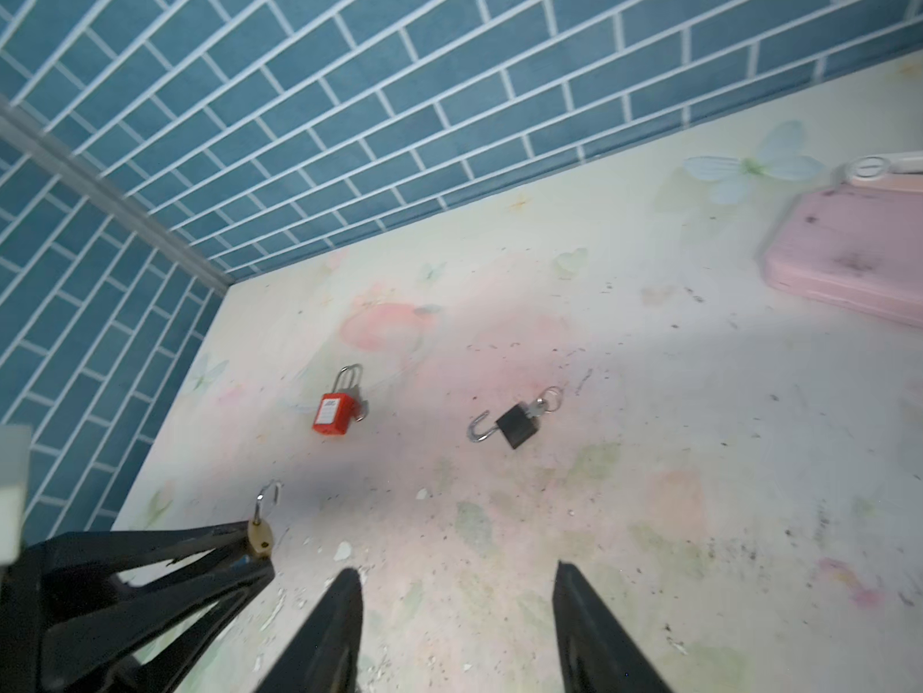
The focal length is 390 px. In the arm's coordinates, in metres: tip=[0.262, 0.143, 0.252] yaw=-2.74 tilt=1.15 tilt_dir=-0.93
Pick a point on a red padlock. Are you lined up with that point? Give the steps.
Red padlock: at (334, 408)
Where the gripper would land if lowered vertically: (609, 634)
Error right in the image ≈ -0.267 m
Error up in the image ≈ 0.222 m
Image right, in the arm's axes = (cos(yaw), sin(yaw)) = (cos(-2.74), sin(-2.74)) = (-0.920, -0.391)
Image up, in the arm's axes = (-sin(yaw), cos(yaw)) = (0.391, -0.920)
Move = error right × image right + error up × image up = -0.267 × (-0.920, -0.391) + 0.222 × (0.391, -0.920) = (0.332, -0.100) m
New position = tip + move = (0.262, 0.143) + (0.332, -0.100) = (0.594, 0.043) m
Distance to move = √(0.332² + (-0.100)²) = 0.347 m
Lined up (within 0.02 m)? 0.347 ≥ 0.02, so no
